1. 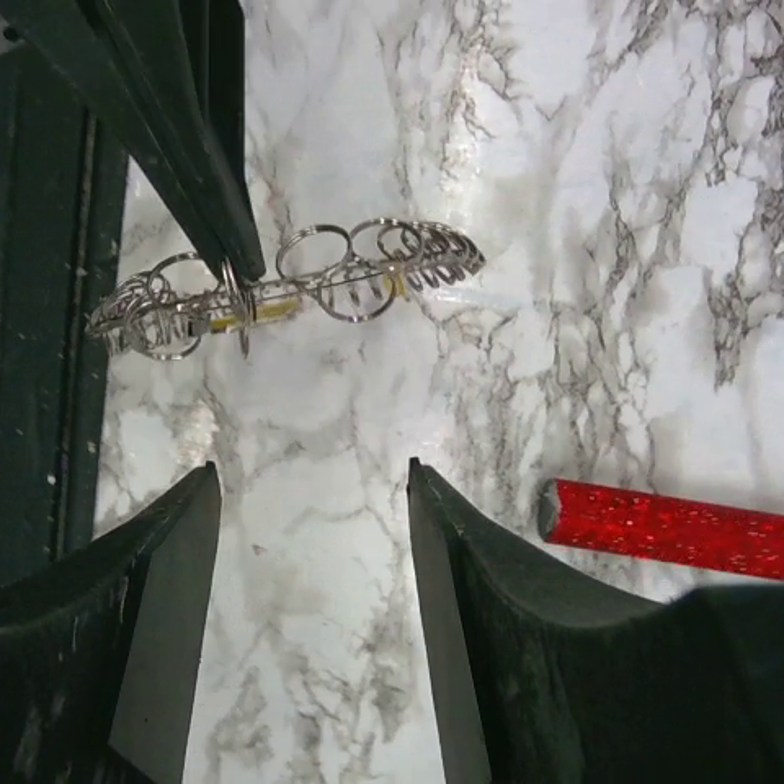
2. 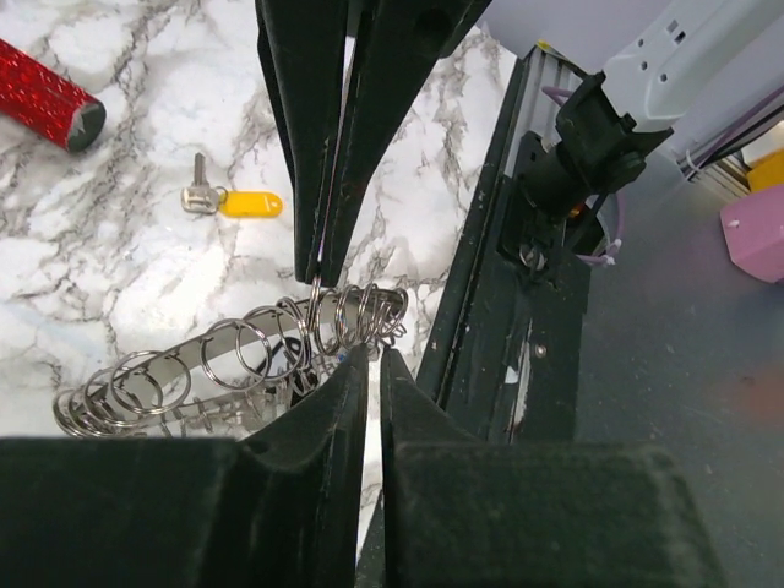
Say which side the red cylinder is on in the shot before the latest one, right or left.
right
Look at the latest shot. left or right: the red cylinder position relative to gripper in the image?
left
